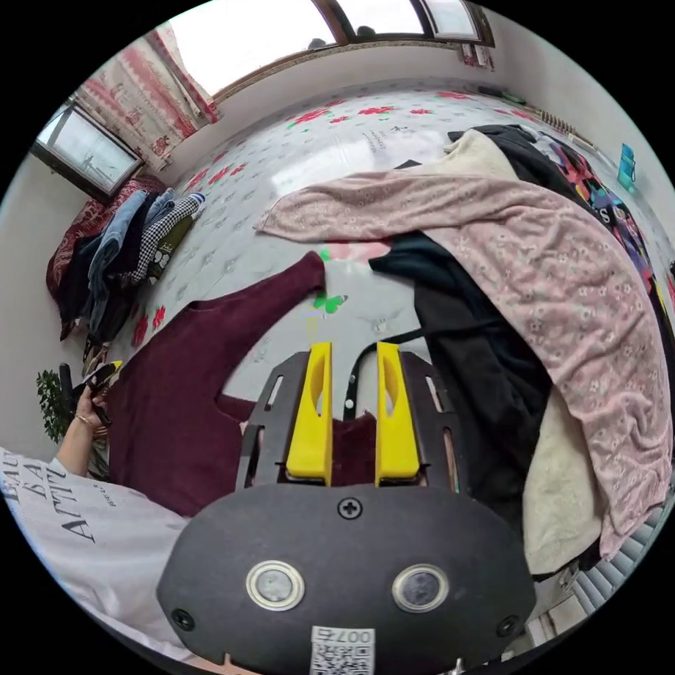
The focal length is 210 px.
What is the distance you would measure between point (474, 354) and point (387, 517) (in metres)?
0.183

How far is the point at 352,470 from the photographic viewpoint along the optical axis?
0.190 meters

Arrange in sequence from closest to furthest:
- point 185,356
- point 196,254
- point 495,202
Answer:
point 495,202, point 185,356, point 196,254

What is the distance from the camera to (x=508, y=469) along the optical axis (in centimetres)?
13.7

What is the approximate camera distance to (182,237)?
53.2cm

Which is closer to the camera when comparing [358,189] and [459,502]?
[459,502]

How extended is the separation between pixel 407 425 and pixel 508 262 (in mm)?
202

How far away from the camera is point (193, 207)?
1.674ft

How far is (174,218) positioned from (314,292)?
1.945 ft

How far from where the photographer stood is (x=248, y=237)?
0.381m

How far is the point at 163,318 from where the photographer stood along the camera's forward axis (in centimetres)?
42.2

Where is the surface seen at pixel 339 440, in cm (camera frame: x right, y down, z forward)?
(0.2, 11.0, 20.3)

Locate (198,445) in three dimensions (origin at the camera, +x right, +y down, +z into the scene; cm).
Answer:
(-22.8, 17.2, 26.2)

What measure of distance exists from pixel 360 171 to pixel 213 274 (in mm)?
376

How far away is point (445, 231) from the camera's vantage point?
21.1 centimetres

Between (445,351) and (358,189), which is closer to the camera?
(445,351)

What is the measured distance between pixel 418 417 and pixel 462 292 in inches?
7.25

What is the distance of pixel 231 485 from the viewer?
8.82 inches

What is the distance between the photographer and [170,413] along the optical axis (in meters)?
0.301

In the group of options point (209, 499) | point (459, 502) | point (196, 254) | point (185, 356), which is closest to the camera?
point (459, 502)

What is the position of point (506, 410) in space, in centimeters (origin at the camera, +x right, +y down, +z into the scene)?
(14.6, 6.1, 13.5)

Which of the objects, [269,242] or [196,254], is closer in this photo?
[269,242]

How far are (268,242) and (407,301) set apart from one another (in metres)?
0.274
